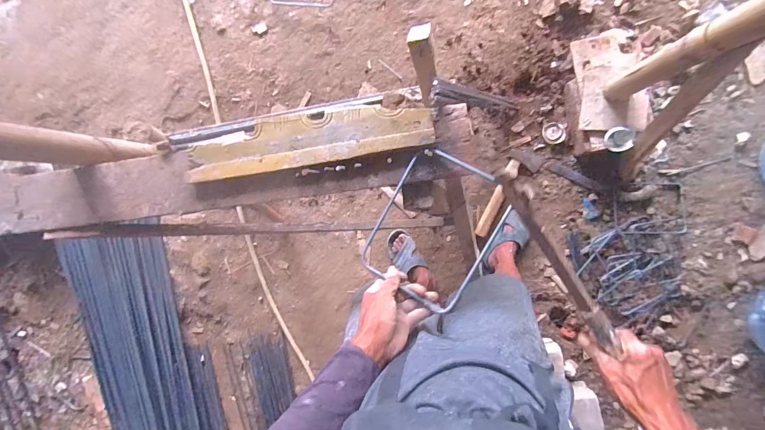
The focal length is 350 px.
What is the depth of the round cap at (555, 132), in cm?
124.0
